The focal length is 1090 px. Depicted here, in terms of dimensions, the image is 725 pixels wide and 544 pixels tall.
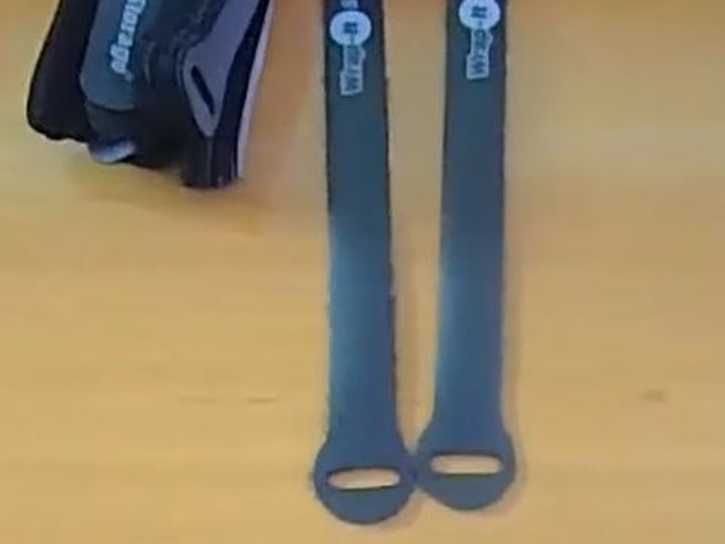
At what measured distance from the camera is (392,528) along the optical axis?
0.298 metres

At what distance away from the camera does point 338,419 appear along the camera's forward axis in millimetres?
311

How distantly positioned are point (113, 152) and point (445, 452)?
0.138m

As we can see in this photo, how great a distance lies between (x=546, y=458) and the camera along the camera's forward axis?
29.7 centimetres

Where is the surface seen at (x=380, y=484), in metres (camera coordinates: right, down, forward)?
(0.005, 0.060, 0.302)

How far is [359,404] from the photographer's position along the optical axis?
312 millimetres

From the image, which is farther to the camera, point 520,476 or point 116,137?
point 116,137

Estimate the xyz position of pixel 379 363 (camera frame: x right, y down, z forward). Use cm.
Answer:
(0.5, 2.7, 31.8)

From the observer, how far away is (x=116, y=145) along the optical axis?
34.2cm

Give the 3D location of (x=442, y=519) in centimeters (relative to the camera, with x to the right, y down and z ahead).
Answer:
(2.2, 6.8, 29.5)

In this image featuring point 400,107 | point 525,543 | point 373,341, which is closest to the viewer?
point 525,543

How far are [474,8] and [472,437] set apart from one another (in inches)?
5.86

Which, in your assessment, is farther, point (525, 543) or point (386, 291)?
point (386, 291)

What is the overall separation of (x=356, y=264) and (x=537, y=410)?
73 mm

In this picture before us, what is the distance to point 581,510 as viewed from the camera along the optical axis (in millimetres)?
288

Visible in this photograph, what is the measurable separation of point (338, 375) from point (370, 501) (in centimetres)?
3.8

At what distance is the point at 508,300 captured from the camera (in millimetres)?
319

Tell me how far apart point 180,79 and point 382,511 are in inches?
5.28

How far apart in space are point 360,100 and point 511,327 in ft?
0.312

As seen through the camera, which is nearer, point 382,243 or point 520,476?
point 520,476

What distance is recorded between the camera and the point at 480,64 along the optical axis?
35.6 centimetres

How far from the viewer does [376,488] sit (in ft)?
0.992

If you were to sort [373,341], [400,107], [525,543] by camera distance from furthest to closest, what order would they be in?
[400,107]
[373,341]
[525,543]
